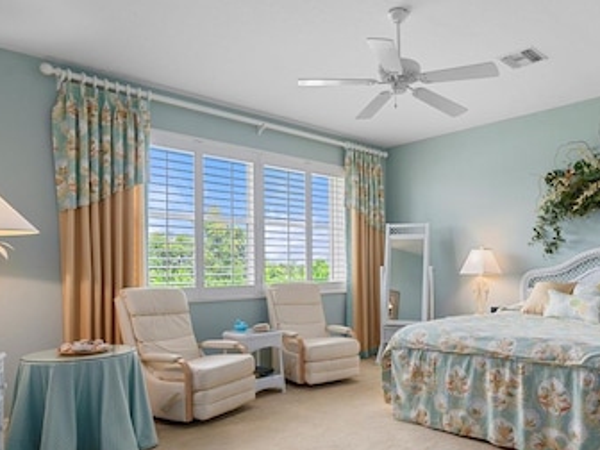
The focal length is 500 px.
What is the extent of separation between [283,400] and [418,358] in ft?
4.62

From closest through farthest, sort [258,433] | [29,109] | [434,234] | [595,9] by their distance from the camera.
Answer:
1. [595,9]
2. [258,433]
3. [29,109]
4. [434,234]

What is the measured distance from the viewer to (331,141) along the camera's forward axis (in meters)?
6.15

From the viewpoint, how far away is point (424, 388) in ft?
11.6

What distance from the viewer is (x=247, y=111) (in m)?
5.54

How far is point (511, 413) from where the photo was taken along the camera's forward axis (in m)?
2.96

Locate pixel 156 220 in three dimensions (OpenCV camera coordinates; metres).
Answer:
(-1.27, -0.02, 4.91)

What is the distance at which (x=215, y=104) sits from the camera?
531cm

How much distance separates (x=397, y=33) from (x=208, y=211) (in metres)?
2.67

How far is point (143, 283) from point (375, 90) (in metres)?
2.72

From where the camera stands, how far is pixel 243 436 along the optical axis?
3530mm

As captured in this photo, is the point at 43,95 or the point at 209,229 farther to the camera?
the point at 209,229

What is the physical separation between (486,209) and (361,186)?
1.63 m

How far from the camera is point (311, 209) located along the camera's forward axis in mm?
6087

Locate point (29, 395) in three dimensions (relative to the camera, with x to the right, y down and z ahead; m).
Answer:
(-1.50, 0.98, 3.08)

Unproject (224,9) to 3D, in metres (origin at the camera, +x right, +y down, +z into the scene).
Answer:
(-0.44, -1.34, 3.38)

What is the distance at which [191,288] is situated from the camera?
5.05m

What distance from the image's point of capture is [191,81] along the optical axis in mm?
4734

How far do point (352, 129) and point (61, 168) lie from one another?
3.09 meters

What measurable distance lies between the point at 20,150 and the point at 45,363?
1.90m

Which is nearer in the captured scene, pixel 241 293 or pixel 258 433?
pixel 258 433

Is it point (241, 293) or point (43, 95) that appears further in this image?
point (241, 293)

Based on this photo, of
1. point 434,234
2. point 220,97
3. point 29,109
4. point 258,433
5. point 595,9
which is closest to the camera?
point 595,9
